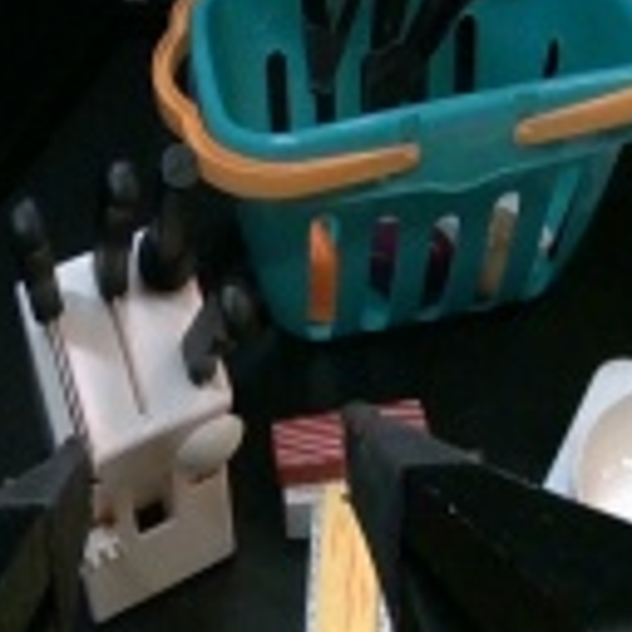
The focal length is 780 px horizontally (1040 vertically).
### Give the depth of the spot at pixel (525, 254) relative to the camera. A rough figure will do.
roughly 0.51 m

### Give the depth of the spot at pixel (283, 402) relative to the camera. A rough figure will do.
roughly 0.49 m

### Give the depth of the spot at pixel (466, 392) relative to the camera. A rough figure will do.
roughly 0.50 m

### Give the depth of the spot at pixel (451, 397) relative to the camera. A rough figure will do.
roughly 0.49 m

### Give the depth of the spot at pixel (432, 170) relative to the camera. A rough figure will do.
roughly 0.45 m

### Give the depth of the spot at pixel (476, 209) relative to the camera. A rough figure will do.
roughly 0.48 m

